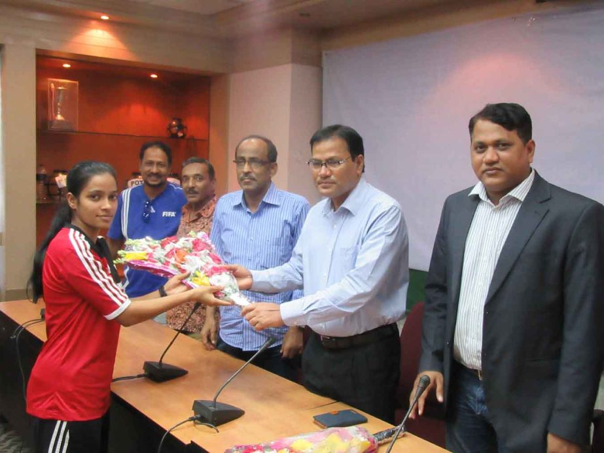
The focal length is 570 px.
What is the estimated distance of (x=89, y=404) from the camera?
1.93 meters

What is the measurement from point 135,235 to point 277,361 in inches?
51.1

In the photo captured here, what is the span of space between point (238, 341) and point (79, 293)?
0.93 meters

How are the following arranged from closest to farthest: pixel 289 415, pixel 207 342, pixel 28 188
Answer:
pixel 289 415 < pixel 207 342 < pixel 28 188

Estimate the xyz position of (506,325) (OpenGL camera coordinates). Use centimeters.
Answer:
(60, -29, -167)

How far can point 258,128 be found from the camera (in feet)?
17.0

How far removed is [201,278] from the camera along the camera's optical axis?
215 centimetres

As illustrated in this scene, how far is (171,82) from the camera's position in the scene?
19.5 ft

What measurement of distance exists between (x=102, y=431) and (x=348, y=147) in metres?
1.36

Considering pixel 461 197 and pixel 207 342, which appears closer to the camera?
pixel 461 197

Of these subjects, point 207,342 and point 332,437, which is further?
point 207,342

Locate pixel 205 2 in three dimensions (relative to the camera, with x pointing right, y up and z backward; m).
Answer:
(-0.76, 1.76, -4.48)

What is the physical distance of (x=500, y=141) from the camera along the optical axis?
171 cm

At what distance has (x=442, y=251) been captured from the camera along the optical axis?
6.52 ft

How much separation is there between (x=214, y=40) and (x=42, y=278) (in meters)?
3.83

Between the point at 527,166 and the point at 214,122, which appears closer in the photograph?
the point at 527,166

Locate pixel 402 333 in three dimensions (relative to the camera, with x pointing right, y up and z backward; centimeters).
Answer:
(55, -58, -310)

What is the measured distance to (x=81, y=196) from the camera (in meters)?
2.00

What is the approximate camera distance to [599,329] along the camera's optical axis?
5.30ft

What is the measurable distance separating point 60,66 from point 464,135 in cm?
361

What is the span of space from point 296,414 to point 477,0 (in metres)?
3.16

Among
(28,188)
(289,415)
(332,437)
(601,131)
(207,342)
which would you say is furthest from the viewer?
(28,188)

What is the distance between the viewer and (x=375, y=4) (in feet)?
13.6
